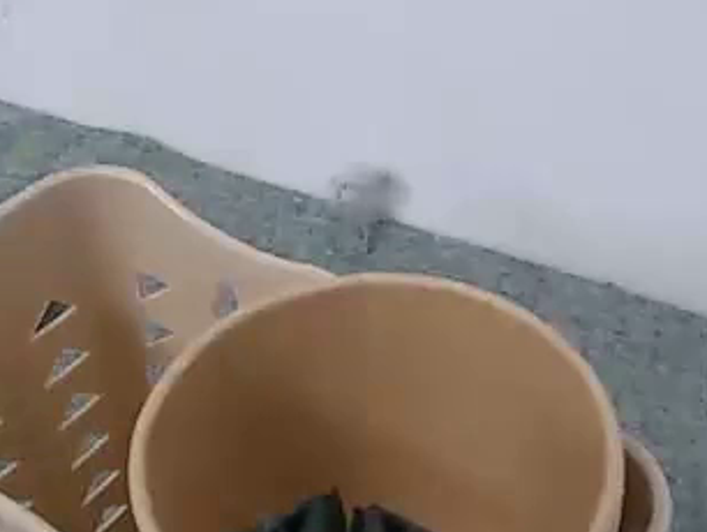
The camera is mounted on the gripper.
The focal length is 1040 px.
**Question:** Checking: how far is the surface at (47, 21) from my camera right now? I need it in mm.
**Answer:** About 532mm from the camera.

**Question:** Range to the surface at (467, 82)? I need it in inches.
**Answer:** Approximately 18.2in.

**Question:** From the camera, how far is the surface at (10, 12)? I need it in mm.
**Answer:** Around 538mm.

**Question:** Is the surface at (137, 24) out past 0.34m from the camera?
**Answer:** yep

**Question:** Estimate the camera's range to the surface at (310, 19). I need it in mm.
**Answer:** The camera is 476mm from the surface at (310, 19).

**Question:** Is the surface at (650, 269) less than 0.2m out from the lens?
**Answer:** nope

